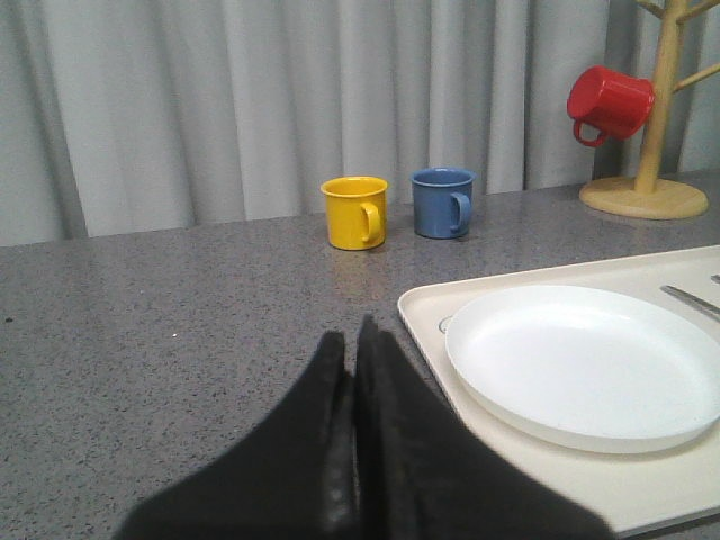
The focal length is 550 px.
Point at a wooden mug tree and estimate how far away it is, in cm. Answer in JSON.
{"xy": [646, 196], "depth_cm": 73.0}
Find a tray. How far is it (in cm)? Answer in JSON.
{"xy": [641, 492], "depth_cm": 29.7}
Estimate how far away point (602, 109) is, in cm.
66.4
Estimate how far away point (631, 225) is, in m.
0.67
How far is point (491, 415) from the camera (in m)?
0.36
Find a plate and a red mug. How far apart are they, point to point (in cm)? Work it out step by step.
Plate: pixel (593, 370), depth ≈ 39.6 cm
Red mug: pixel (609, 100), depth ≈ 65.9 cm
Offset across the image ≈ 29.1 cm
Depth offset = 65.9 − 39.6 = 26.3 cm
Total distance = √(offset across the image² + depth offset²) = √(29.1² + 26.3²) = 39.2 cm
